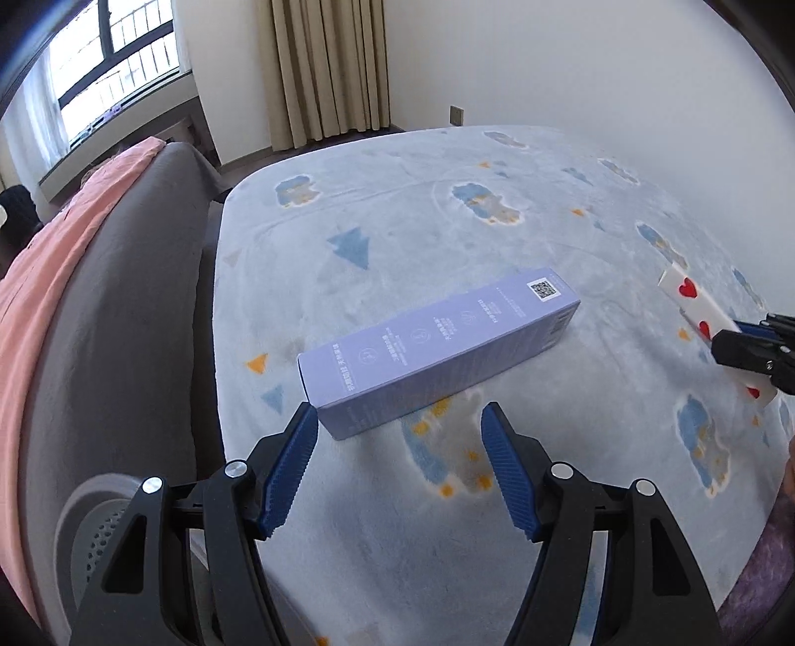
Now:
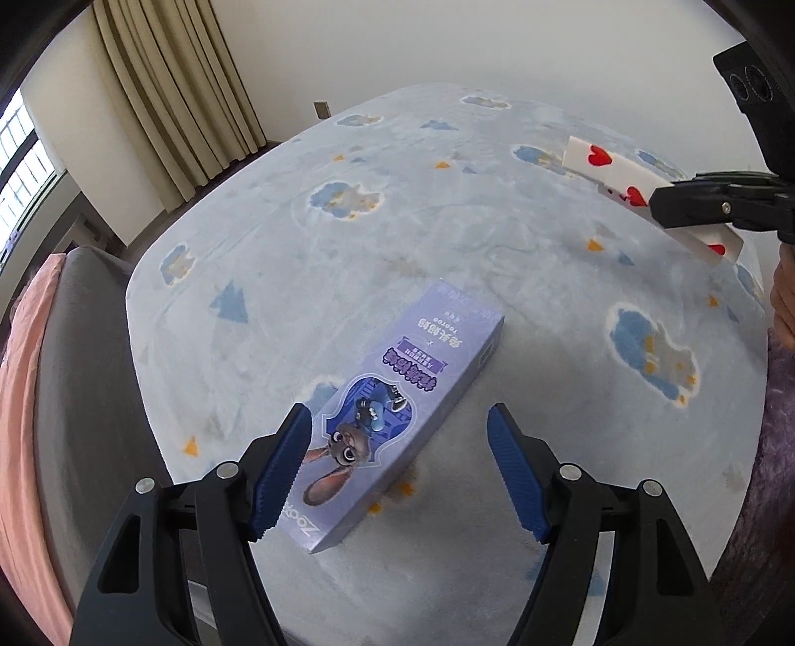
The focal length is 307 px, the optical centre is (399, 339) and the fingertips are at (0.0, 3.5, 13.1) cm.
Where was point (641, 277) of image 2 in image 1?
[711, 376]
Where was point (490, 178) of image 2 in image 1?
[615, 240]
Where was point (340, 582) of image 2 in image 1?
[376, 556]
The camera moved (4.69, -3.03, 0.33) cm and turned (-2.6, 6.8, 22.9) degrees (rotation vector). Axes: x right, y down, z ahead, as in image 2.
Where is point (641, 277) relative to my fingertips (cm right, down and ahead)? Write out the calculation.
Same point in image 1: (711, 376)
Lens distortion: too large to triangulate
Depth by eye ≈ 18.3 cm
Right of the camera ≈ 19.2 cm
Down from the camera ≈ -5.0 cm
Offset = (right, down, depth) − fingertips = (19.2, -5.0, 18.3) − (0.0, 3.5, 13.1) = (19.2, -8.5, 5.2) cm
Between the fingers? no
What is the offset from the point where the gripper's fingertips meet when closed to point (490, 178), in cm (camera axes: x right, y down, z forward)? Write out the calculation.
Same point in image 1: (615, 240)
Lens distortion: too large to triangulate
Depth by eye ≈ 26.3 cm
Right of the camera ≈ 9.0 cm
Down from the camera ≈ -15.9 cm
Offset = (right, down, depth) − fingertips = (9.0, -15.9, 26.3) − (0.0, 3.5, 13.1) = (9.0, -19.4, 13.2) cm
Between the fingers? no
